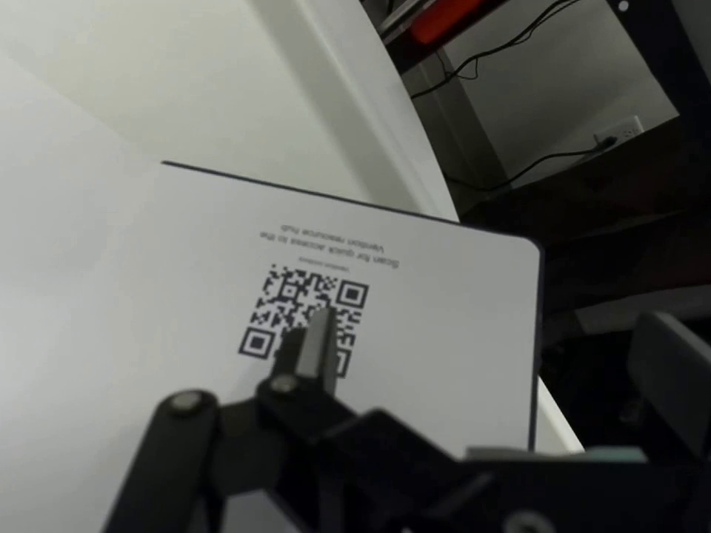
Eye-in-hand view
Of the spot at (x=119, y=283) and the spot at (x=512, y=34), the shallower in depth is the spot at (x=119, y=283).
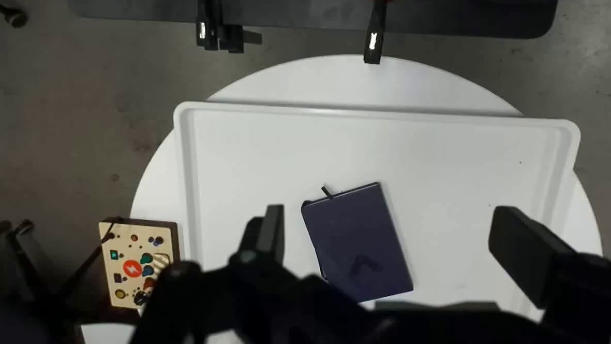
Of the spot at (x=260, y=23) and the spot at (x=507, y=268), the shallower in depth is the spot at (x=507, y=268).
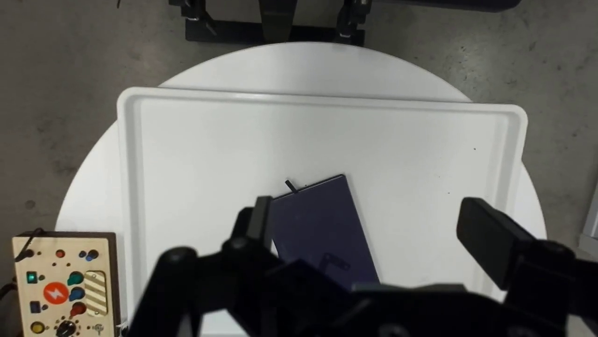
Of the spot at (x=373, y=137) and the spot at (x=152, y=56), the shallower in depth is the spot at (x=373, y=137).
